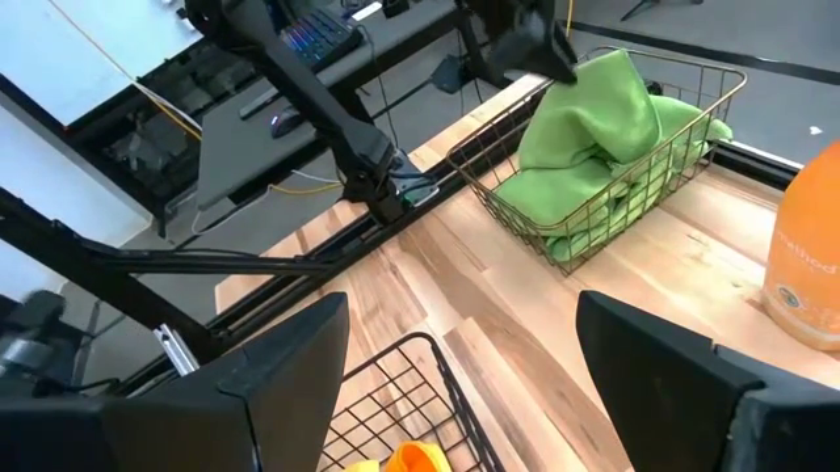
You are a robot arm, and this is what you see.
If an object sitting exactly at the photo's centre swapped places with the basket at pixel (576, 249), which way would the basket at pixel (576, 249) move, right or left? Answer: left
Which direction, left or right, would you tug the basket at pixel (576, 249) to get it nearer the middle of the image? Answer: left
